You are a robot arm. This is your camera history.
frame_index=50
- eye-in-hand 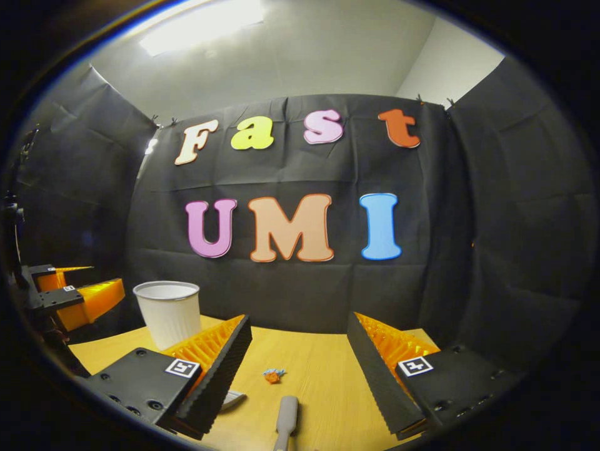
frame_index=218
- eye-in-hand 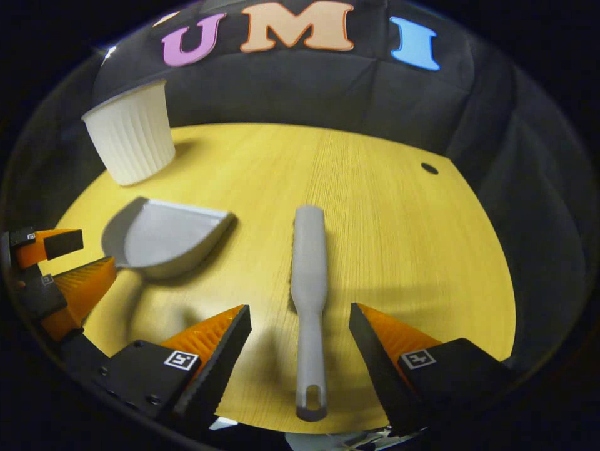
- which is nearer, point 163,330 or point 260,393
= point 260,393
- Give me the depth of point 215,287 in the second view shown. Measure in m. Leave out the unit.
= 0.191
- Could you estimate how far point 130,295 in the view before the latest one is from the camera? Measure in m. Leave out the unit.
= 0.775
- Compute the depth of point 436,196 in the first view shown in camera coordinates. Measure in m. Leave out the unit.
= 0.666
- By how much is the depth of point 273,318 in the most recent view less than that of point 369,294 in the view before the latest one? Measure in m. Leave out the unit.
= 0.490
